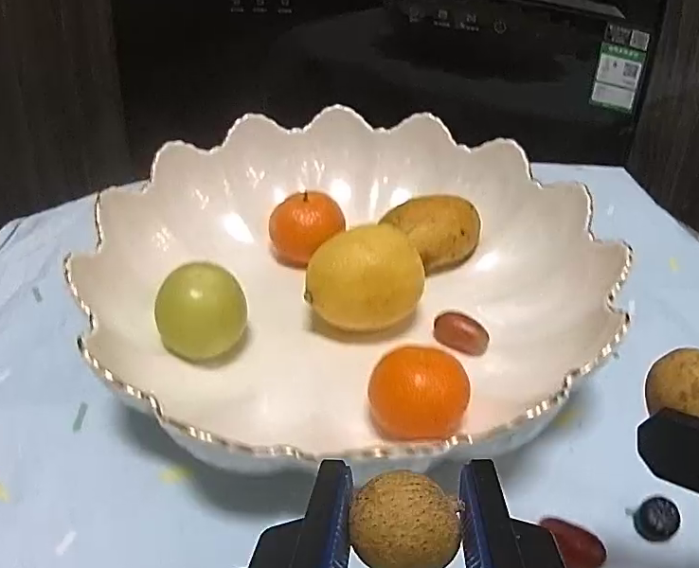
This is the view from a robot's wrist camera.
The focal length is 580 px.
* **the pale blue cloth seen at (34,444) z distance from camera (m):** 0.252
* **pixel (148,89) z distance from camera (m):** 0.654
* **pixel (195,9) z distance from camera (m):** 0.576
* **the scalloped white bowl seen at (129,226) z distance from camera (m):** 0.313
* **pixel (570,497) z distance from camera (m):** 0.238
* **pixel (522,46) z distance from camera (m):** 0.506
